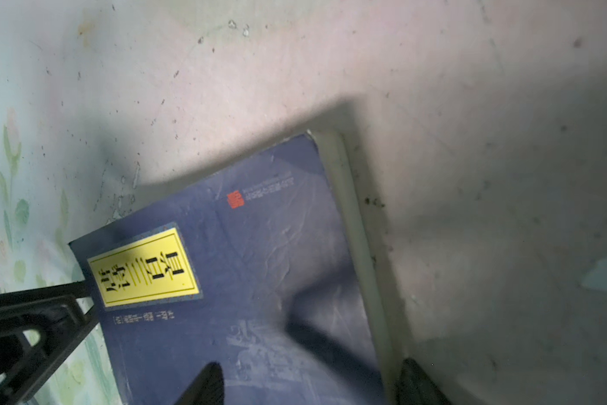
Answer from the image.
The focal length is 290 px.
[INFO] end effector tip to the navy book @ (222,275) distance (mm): 47
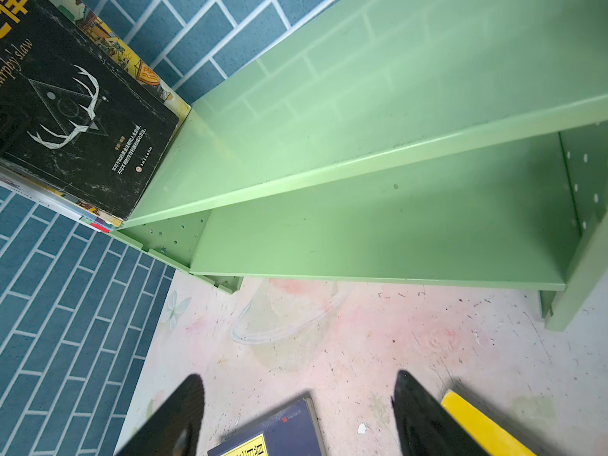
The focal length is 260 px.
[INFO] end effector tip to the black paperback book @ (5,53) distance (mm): 372
